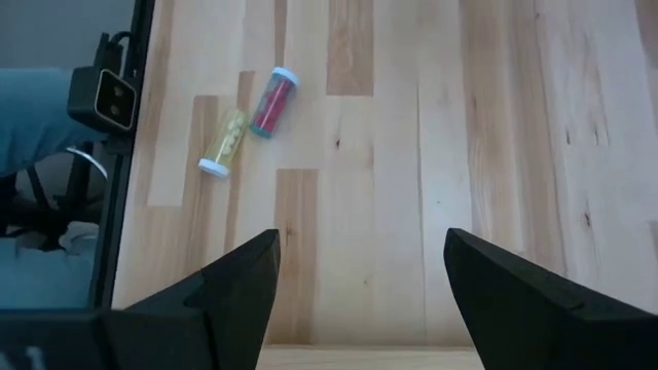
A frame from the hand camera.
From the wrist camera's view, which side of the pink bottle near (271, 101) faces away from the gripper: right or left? left
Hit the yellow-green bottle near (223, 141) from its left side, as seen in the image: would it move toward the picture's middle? yes
